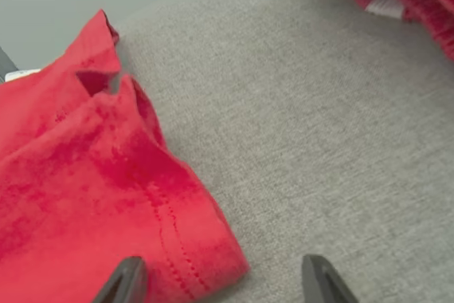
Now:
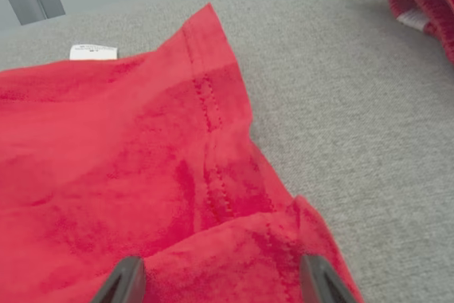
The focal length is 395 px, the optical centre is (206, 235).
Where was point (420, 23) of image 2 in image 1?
[395, 10]
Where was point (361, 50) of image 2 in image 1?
[331, 65]
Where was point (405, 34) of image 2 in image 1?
[380, 29]
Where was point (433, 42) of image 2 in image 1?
[419, 31]
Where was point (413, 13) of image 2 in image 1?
out of view
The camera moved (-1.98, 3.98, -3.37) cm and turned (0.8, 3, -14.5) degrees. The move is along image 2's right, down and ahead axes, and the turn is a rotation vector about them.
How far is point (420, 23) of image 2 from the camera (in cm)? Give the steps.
Match in image 1: (395, 10)
Lens distortion: small
Without the rotation = (395, 10) rotated by (-0.8, -3, 14.5) degrees = (417, 73)
Disparity in y = 73 - 23 = 50 px
Pixels from centre = 73 - 235 = -162 px
Depth = (focal length × move down - pixels from centre × move ahead) / disparity = (395 × 3.98 - (-162) × (-3.37)) / 50 = (1572.1 - 545.94) / 50 = 1026.16 / 50 = 20.5 cm
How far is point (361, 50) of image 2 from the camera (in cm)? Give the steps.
Match in image 1: (331, 65)
Lens distortion: small
Without the rotation = (331, 65) rotated by (-0.8, -3, 14.5) degrees = (345, 108)
Disparity in y = 108 - 50 = 58 px
Pixels from centre = 108 - 235 = -127 px
Depth = (focal length × move down - pixels from centre × move ahead) / disparity = (395 × 3.98 - (-127) × (-3.37)) / 58 = (1572.1 - 427.99) / 58 = 1144.11 / 58 = 19.7 cm
